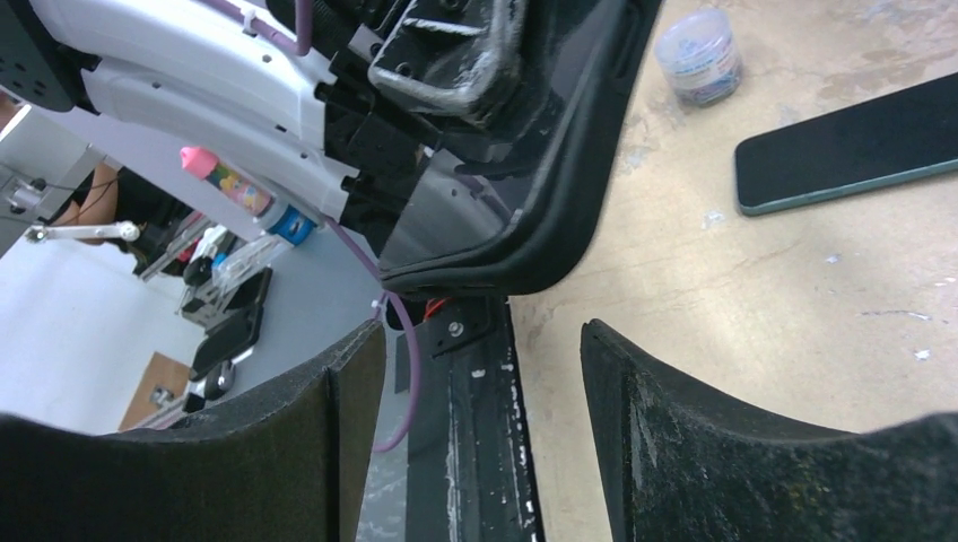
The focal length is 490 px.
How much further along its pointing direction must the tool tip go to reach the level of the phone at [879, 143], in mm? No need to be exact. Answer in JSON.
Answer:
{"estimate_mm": 174}
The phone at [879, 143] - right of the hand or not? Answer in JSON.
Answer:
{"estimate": true}
